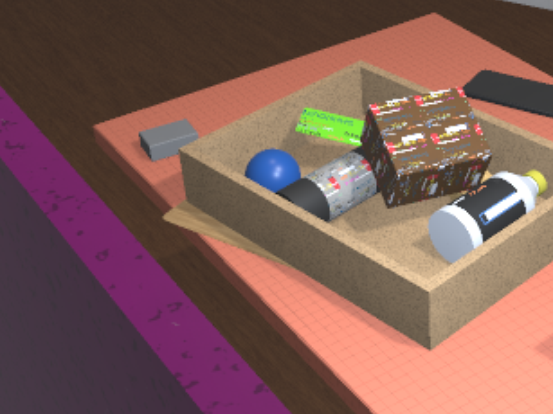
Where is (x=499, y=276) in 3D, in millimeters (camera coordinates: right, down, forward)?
(231, 72, 1147)

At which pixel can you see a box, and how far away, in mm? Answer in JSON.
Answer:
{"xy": [424, 146], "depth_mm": 1216}

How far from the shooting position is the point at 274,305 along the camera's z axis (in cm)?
119.5

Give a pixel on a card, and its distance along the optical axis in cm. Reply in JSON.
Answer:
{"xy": [330, 126], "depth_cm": 137.3}

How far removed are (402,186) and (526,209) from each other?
5.59 inches

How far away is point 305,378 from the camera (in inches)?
92.39

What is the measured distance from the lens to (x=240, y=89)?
160.4 cm

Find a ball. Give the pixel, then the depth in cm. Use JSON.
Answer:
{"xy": [272, 170], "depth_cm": 130.4}

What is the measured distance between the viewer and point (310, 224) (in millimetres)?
1182

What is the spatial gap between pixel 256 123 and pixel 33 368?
0.84m

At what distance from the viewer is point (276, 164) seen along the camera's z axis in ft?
4.29

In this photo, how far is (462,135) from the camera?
4.026 feet

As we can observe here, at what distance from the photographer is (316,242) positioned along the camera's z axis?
1.19 meters

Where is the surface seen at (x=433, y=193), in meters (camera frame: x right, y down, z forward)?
(0.176, -0.015, 1.255)

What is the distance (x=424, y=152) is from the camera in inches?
47.71
